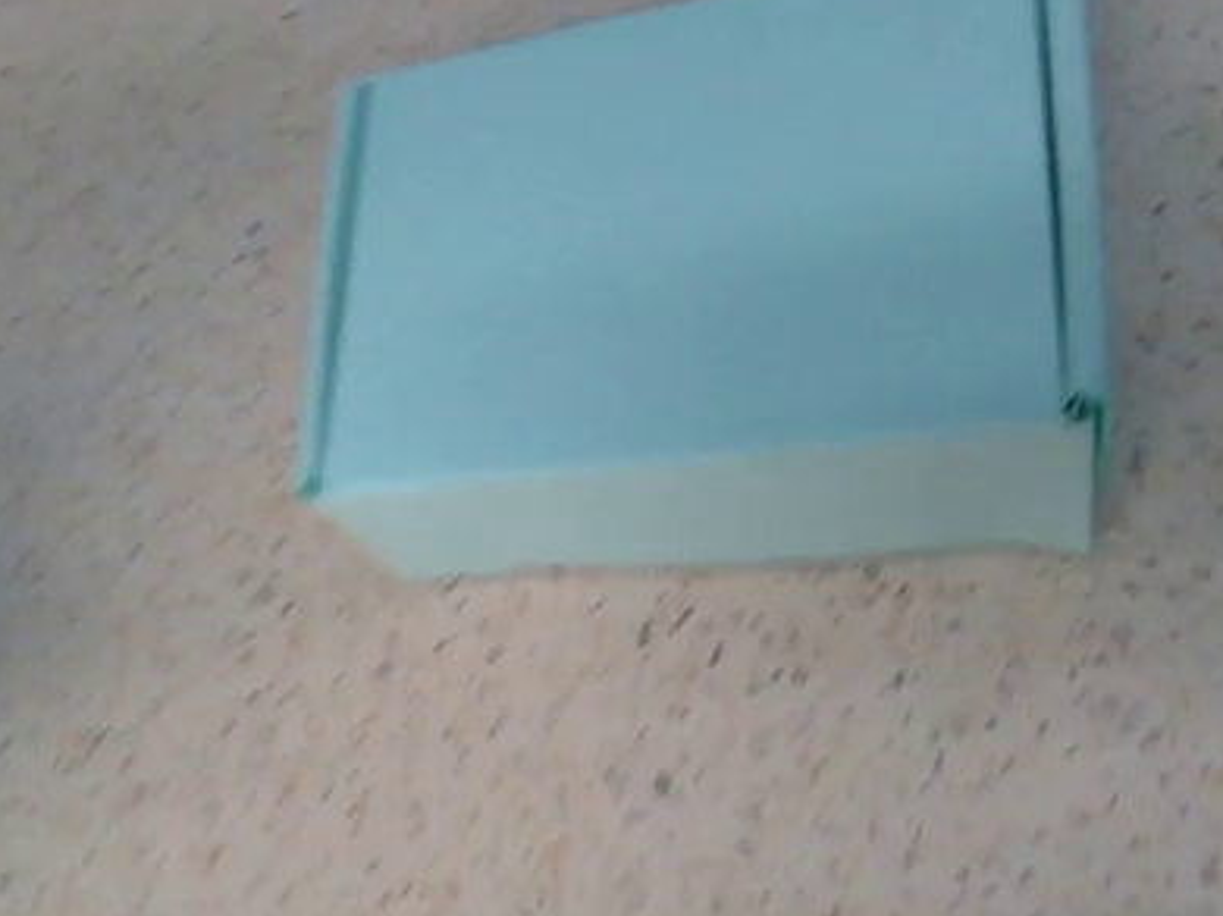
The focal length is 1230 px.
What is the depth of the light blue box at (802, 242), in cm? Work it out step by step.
Real size ≈ 15.4 cm
Opposite edges: (321, 261), (1099, 231)
Apparent size = √((1099 − 321)² + (261 − 231)²) = 779 px
Distance = focal length × real size ÷ apparent size = 1230 × 15.4 ÷ 779 = 24.3 cm
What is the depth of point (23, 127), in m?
0.382
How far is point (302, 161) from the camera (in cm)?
33.3
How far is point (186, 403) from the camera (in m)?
0.324
